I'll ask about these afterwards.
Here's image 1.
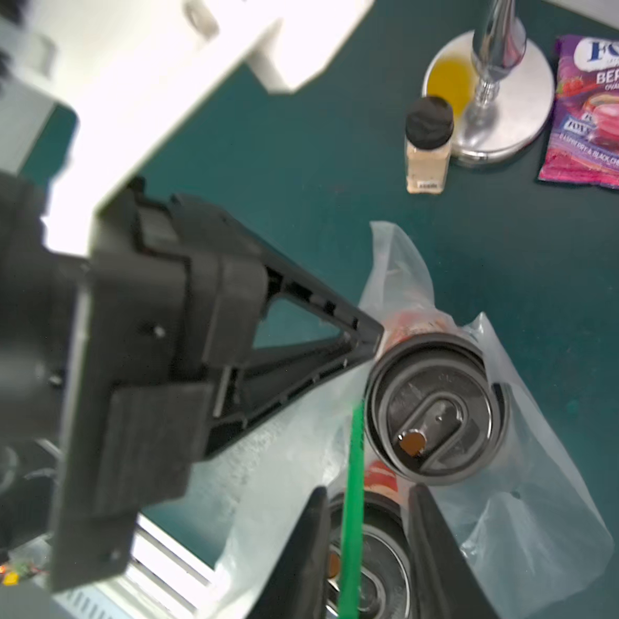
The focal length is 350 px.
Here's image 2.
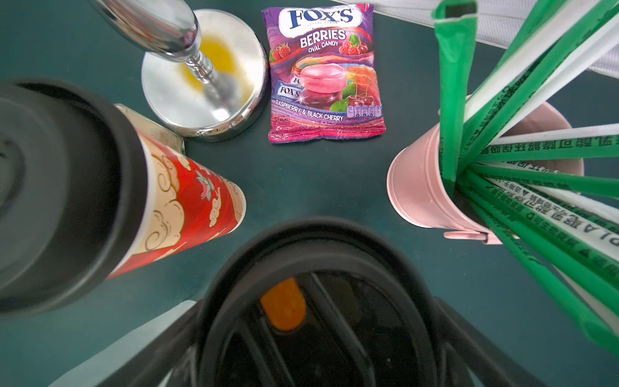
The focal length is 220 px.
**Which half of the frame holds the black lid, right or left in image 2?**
left

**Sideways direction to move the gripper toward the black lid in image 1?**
right

